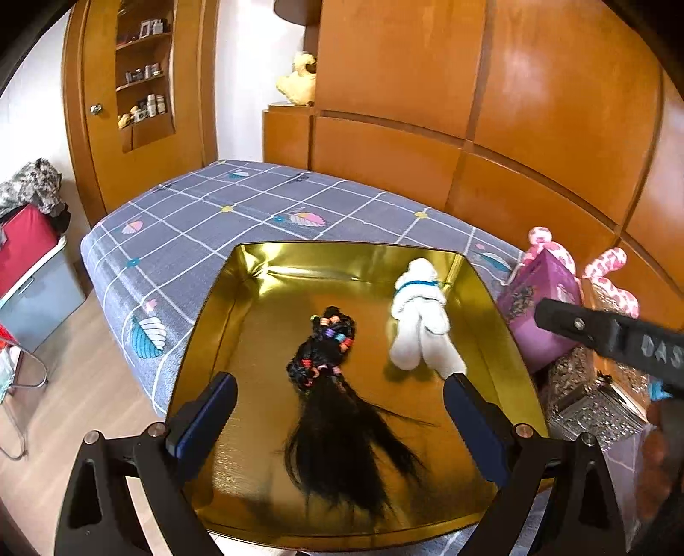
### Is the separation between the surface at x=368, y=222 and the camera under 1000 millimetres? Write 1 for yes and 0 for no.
1

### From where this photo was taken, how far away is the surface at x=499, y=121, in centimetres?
34.6

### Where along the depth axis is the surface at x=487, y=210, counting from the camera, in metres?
0.472

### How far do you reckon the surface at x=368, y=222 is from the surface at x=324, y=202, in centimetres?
11.0

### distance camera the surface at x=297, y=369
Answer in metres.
0.198

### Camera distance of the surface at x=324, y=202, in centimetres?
49.0

